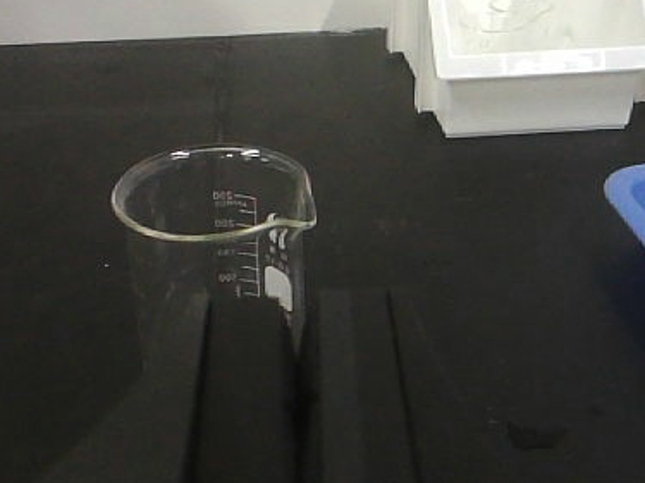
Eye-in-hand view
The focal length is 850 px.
I'm trying to tell which is farther from the camera, the spot at pixel (205, 480) or the spot at pixel (100, 61).
The spot at pixel (100, 61).
The spot at pixel (167, 64) is how far from the camera? A rough figure will do.
736 mm.
Assess if the spot at pixel (28, 50) is at a larger distance from the camera than the spot at pixel (90, 468). Answer yes or no.
Yes.
Say which is more distant from the camera: the spot at pixel (575, 110) or the spot at pixel (365, 38).
The spot at pixel (365, 38).
